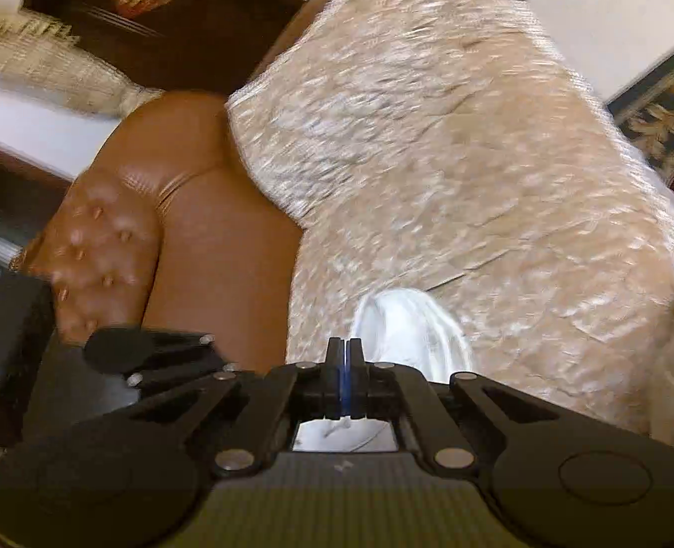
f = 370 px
[INFO] the point at (360, 2) vs the point at (419, 420) nearer camera: The point at (419, 420).
[INFO] camera depth of the point at (186, 301): 60.4 cm.
[INFO] distance from camera to the point at (617, 339): 19.7 cm.
[INFO] the point at (519, 196) range from camera: 30.7 cm.
[INFO] depth reading for the point at (86, 38): 142.8 cm.
[INFO] point-to-point distance the point at (419, 420)–the point at (625, 420): 20.3 cm.
